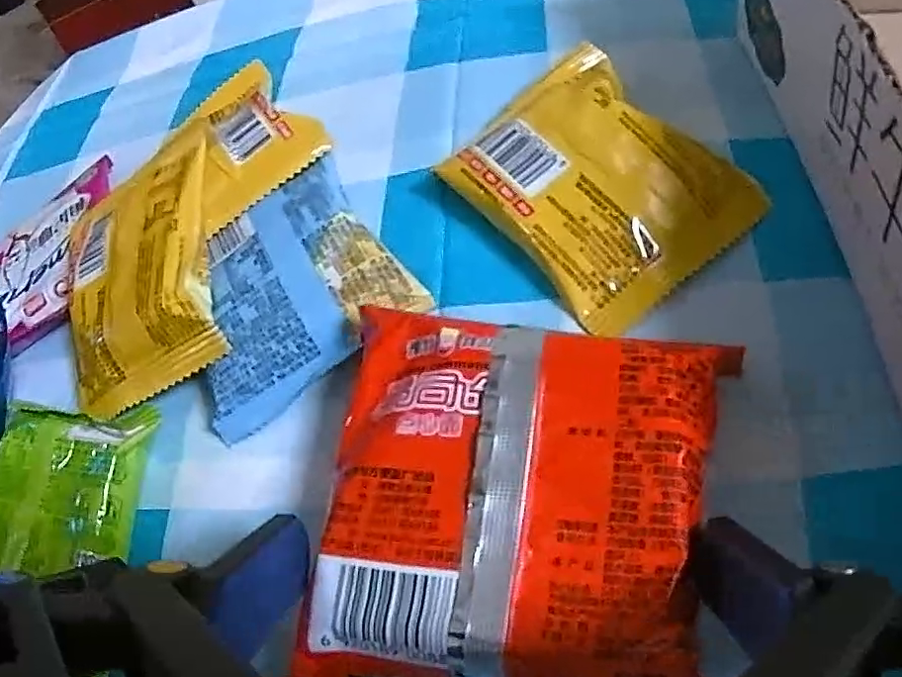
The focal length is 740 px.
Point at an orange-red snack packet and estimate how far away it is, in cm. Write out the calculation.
Location: (518, 485)
Opposite edges: (328, 517), (686, 557)
Apparent size = √((686 - 328)² + (557 - 517)²) = 360 px
Real size ≈ 6.5 cm
Depth = focal length · real size / apparent size = 740 · 6.5 / 360 = 13.4 cm
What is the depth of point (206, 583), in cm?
9.3
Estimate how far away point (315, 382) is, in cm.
20.0
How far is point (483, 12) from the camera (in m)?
0.280
